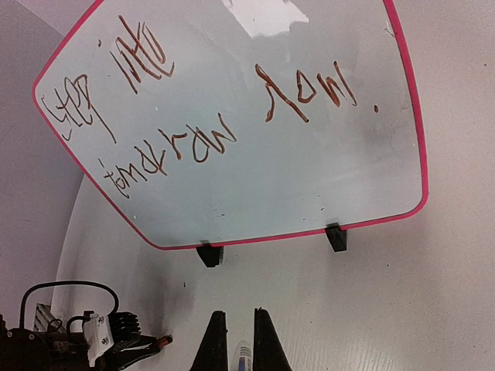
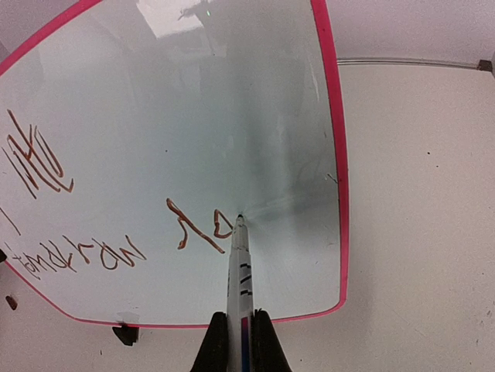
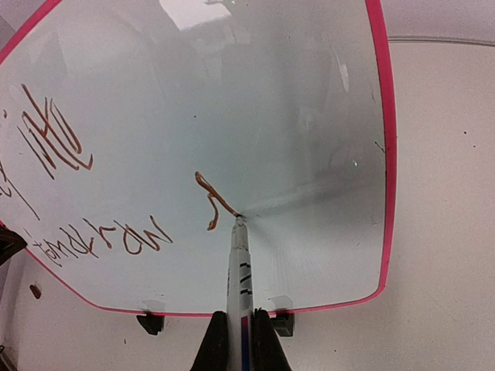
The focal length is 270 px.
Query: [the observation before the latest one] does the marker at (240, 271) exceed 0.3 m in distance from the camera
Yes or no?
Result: no
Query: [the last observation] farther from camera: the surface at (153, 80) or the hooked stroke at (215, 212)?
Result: the hooked stroke at (215, 212)
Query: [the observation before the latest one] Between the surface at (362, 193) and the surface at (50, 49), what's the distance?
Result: 0.318 m
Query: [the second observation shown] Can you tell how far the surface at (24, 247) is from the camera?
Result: 0.188 m
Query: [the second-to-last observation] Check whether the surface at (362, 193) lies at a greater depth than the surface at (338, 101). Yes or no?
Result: yes
